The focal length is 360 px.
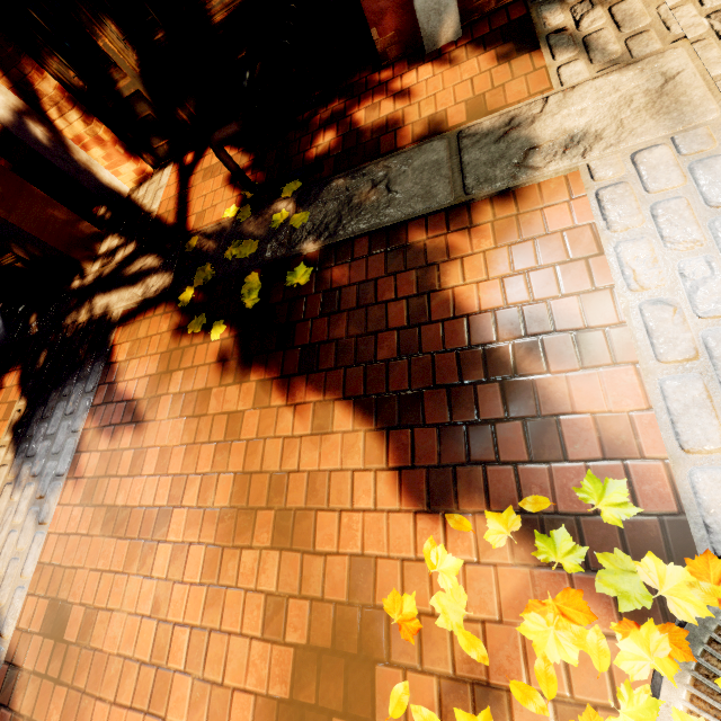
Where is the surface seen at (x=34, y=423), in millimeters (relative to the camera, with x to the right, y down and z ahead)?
(-2961, 568, 3273)

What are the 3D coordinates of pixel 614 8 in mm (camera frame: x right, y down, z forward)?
(1581, -2192, 2244)

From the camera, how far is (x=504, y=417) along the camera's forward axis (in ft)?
5.34

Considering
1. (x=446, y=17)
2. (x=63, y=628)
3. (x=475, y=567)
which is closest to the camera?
(x=475, y=567)

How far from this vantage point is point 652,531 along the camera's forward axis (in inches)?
50.4

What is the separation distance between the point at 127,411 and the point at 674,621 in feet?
10.8

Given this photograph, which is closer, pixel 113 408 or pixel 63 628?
pixel 63 628

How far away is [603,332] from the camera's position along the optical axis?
5.22 feet

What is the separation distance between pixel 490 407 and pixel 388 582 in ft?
2.94

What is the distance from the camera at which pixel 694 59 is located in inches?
74.0

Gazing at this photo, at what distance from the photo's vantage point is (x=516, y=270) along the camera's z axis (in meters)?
1.88

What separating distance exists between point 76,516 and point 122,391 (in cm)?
94

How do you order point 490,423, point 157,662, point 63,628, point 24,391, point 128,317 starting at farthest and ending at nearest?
point 24,391 > point 128,317 > point 63,628 > point 157,662 > point 490,423

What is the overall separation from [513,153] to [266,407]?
6.99 feet

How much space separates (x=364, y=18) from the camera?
117 inches

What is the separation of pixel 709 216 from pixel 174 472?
314cm

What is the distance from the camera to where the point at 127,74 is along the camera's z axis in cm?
341

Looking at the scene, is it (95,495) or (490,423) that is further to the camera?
(95,495)

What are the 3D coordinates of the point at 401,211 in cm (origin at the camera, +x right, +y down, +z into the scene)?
(27, -97, 235)

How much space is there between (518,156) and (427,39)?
1585 millimetres

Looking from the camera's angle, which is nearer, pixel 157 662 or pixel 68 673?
pixel 157 662

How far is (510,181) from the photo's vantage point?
6.81 feet

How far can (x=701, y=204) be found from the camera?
1.60 meters
